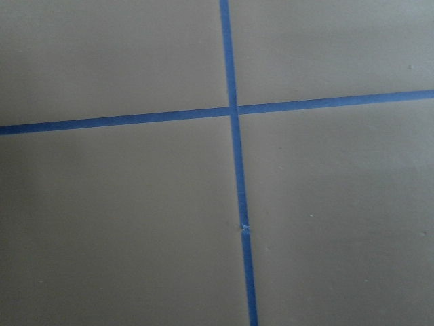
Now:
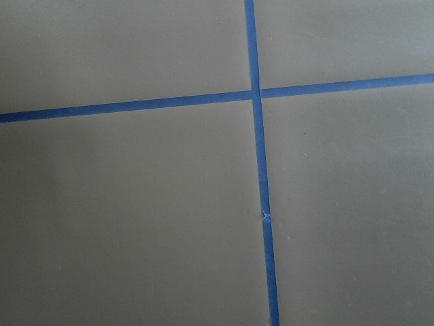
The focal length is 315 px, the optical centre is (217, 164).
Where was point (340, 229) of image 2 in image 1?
[315, 239]
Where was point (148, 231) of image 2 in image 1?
[128, 244]
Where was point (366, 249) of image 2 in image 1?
[340, 259]
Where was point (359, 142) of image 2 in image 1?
[332, 157]
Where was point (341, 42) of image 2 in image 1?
[313, 62]
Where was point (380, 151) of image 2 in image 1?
[352, 165]
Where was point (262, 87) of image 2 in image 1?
[239, 103]
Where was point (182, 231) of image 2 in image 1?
[162, 243]
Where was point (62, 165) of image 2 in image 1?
[43, 179]
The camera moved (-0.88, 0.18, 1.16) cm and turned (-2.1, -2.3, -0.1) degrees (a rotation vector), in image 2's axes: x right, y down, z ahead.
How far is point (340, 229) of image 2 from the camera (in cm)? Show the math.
Match in image 1: (315, 239)
Lens distortion: small
With the camera's turn undone = (315, 239) rotated by (2.1, 2.3, 0.1) degrees = (328, 228)
Parallax in x = 328 - 340 = -12 px
Pixels from centre = 328 - 217 = 111 px
Depth = (focal length * move right - pixels from centre * move ahead) / parallax = (315 * (-0.88) - 111 * 1.16) / (-12) = (-277.2 - 128.76) / (-12) = -405.96 / (-12) = 33.8 cm
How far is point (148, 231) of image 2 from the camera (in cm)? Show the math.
Match in image 1: (128, 244)
Lens distortion: small
With the camera's turn undone = (128, 244) rotated by (2.1, 2.3, 0.1) degrees = (142, 231)
Parallax in x = 142 - 148 = -6 px, too small to triangulate
Depth by eye ≈ 35.1 cm
